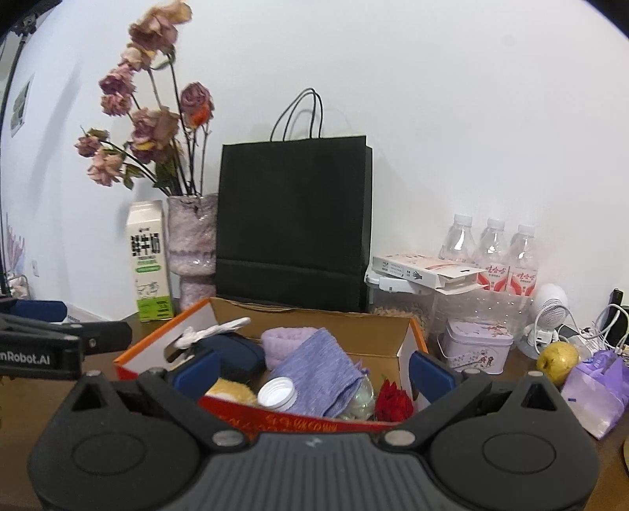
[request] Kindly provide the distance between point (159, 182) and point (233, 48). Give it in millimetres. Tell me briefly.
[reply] The distance separating point (159, 182) and point (233, 48) is roughly 347 millimetres.
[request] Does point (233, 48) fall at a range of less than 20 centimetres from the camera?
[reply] no
